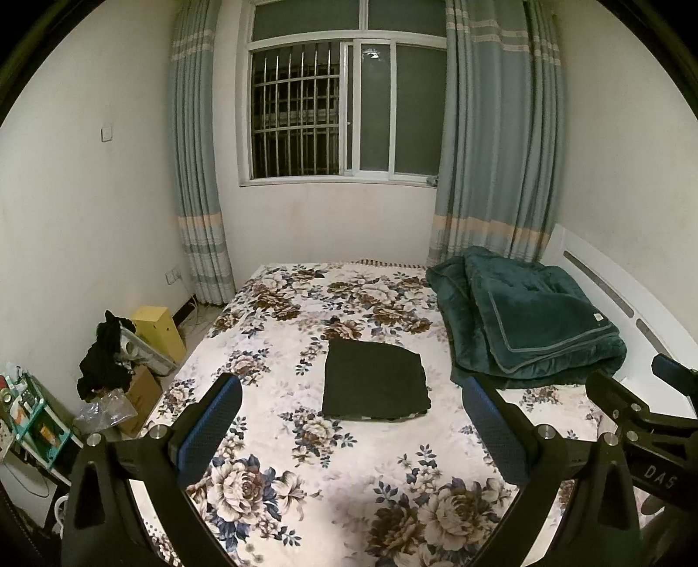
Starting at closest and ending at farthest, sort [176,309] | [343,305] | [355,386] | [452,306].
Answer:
[355,386]
[452,306]
[343,305]
[176,309]

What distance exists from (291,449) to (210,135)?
1.939 meters

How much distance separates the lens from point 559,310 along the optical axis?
2.576ft

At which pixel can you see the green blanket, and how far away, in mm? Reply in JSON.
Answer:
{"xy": [532, 323], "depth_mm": 761}

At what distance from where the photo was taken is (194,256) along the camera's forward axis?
1.853 m

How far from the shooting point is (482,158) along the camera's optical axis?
132.6 cm

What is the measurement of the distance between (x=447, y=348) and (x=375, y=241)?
3.187 feet

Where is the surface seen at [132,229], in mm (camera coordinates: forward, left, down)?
(1316, 1478, -445)

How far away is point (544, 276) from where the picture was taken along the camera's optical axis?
119.7 centimetres

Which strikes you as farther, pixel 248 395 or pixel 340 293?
pixel 340 293

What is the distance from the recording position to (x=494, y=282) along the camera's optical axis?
89.9 cm

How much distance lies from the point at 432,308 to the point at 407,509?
0.906 metres

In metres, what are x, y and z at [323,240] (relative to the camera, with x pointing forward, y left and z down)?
(1.819, 0.195, -0.377)

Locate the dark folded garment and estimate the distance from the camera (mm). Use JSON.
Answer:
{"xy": [374, 380], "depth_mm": 775}

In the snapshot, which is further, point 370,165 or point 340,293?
point 370,165

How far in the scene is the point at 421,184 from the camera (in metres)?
1.553

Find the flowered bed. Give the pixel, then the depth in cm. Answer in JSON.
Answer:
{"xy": [306, 458], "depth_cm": 63.6}

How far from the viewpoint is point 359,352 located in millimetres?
854

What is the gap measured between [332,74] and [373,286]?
1509 millimetres

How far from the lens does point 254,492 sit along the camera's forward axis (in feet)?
1.728
